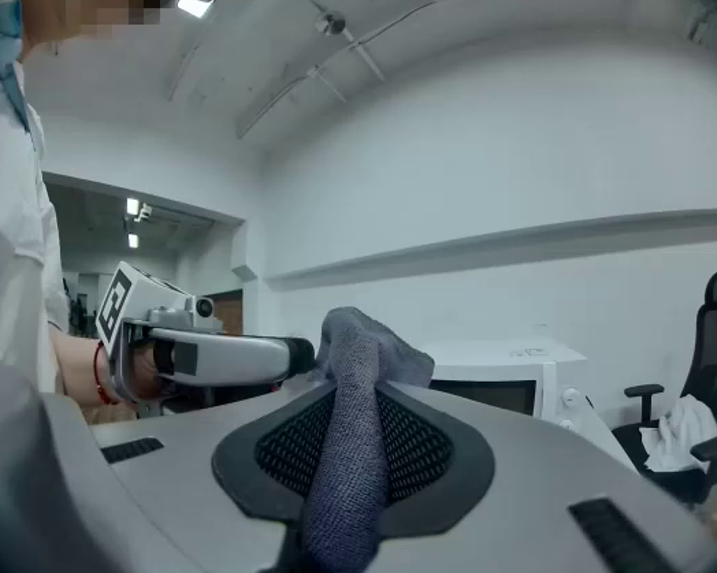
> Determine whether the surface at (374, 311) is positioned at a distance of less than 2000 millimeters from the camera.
yes
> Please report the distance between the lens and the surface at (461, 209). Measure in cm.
102.7 centimeters
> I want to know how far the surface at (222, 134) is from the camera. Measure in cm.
171.0 centimeters
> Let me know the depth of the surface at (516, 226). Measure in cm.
86.4 centimeters
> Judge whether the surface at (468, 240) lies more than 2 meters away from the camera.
no
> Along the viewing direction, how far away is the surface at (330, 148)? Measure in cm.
162.7 centimeters
